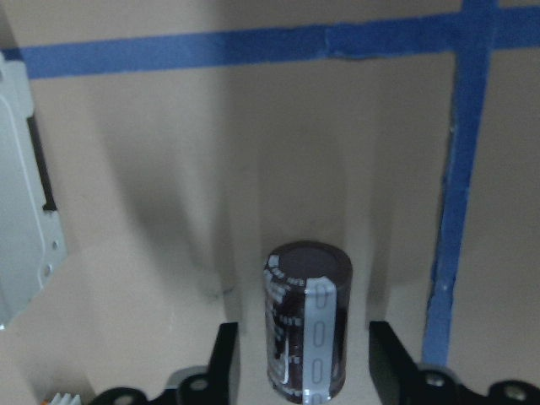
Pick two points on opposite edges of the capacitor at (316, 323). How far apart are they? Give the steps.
Physical span ≈ 2.7 cm
Edge pixels: (266, 323), (346, 323)
Span in the image = 346 - 266 = 80 px
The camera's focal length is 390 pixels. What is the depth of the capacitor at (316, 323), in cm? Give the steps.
Depth = focal length · physical span / span in the image = 390 · 2.7 / 80 = 13.2 cm
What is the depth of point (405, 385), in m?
0.115
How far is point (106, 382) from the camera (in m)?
0.180
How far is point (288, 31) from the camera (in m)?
0.114
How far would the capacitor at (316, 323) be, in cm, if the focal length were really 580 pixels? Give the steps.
Depth = focal length · physical span / span in the image = 580 · 2.7 / 80 = 19.6 cm
